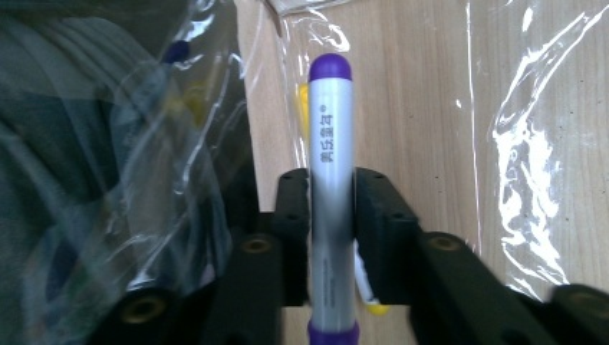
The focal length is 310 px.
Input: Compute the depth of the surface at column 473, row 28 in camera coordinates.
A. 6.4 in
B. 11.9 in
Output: A
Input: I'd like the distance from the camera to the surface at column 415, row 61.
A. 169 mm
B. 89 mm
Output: A
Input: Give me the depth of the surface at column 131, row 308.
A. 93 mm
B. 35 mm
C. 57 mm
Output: C
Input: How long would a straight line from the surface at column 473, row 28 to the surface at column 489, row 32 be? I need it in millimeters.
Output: 8 mm
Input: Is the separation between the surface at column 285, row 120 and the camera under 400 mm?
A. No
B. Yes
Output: B
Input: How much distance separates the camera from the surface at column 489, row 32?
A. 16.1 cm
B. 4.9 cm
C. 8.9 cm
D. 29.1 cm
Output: A
